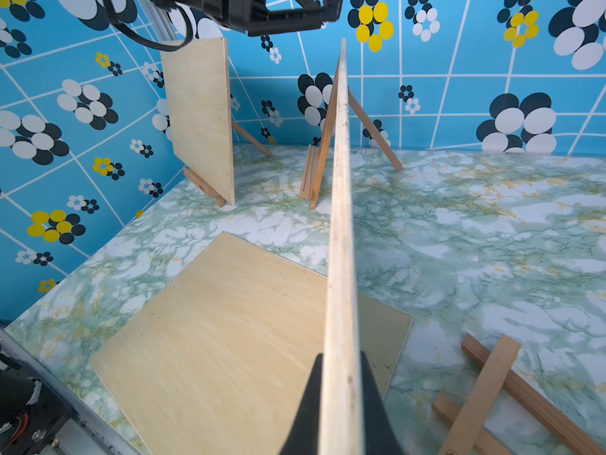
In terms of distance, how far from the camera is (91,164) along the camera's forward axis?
0.72m

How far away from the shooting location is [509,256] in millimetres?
376

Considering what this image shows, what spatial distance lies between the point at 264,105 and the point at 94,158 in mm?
474

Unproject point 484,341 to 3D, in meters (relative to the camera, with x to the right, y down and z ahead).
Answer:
(0.238, 0.139, 0.311)

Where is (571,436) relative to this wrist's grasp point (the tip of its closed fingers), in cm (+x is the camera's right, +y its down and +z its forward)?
(24.5, 13.8, 12.3)

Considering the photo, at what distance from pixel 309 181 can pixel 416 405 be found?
0.46m

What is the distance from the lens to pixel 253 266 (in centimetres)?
49.5

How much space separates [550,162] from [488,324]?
0.41m

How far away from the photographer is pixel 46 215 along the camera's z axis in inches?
26.26

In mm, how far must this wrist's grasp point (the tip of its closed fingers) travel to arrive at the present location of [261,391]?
294

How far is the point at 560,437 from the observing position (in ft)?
0.74

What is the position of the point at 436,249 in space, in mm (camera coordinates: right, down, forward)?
(233, 36, 420)

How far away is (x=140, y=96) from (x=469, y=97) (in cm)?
88.3

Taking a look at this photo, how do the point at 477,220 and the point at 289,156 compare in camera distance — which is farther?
the point at 289,156

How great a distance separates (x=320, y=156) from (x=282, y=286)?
251 millimetres

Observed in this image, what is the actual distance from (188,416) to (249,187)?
0.48 metres

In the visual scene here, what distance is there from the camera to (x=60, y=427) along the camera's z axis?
39.3 centimetres

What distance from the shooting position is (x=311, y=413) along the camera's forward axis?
0.07 m

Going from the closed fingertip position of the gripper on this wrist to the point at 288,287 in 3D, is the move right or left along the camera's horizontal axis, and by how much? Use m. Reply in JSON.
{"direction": "left", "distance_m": 0.032}

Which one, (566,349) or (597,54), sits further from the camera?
(597,54)

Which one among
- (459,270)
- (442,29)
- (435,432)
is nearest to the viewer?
(435,432)

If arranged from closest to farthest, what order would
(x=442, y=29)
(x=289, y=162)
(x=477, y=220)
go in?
1. (x=477, y=220)
2. (x=442, y=29)
3. (x=289, y=162)

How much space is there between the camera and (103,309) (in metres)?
0.53

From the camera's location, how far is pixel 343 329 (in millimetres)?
71

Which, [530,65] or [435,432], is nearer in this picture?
[435,432]

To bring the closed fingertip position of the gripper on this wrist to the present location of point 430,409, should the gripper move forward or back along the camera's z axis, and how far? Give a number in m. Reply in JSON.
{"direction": "forward", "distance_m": 0.187}

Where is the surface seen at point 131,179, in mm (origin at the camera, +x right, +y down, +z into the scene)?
(-498, -133, 800)
